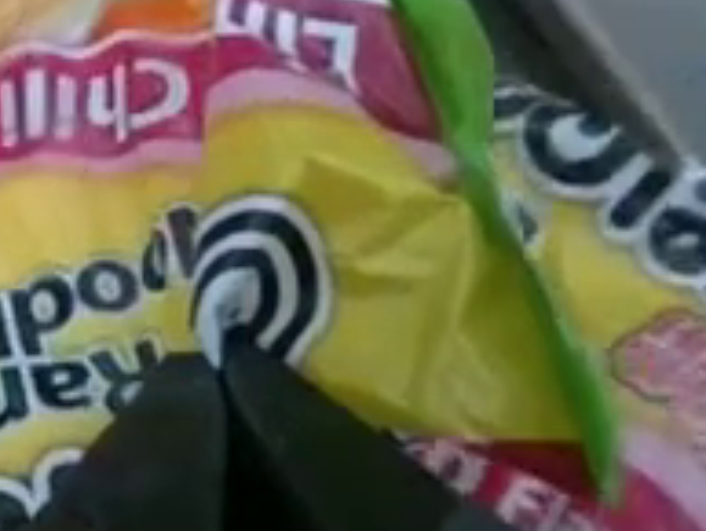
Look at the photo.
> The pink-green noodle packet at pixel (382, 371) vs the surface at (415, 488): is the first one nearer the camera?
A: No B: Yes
A
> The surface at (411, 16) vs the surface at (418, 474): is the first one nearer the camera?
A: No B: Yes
A
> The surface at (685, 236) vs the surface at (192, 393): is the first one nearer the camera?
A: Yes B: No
B
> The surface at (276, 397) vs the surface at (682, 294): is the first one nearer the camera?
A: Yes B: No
A
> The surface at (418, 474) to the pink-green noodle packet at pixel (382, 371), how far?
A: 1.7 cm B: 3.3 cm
B
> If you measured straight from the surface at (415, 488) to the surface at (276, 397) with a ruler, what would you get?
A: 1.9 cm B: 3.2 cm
A
